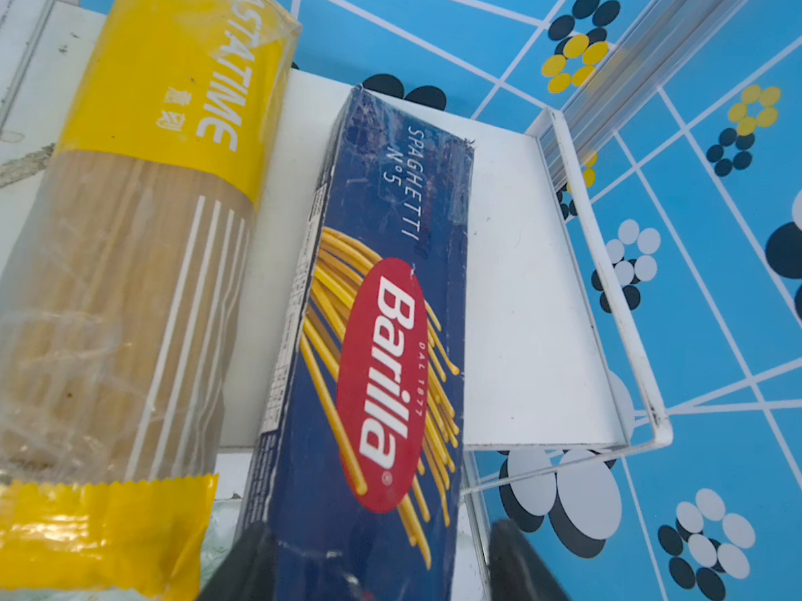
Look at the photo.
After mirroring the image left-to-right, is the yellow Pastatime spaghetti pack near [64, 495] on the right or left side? right
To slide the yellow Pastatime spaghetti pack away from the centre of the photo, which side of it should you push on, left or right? right
